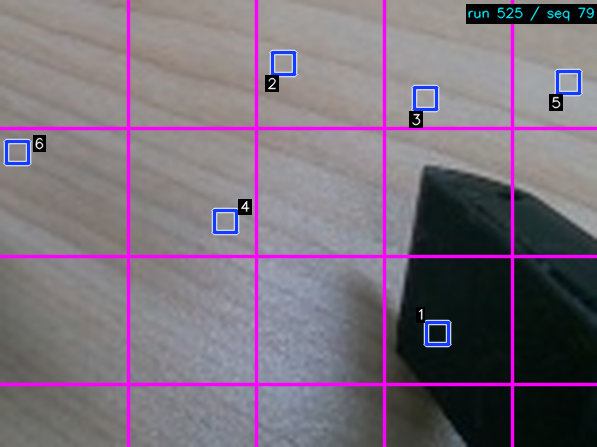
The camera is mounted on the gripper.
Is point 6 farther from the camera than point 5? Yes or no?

no

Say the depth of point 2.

12.9 cm

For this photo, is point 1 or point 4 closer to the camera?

point 1

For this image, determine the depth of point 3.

13.1 cm

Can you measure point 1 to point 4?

3.6 cm

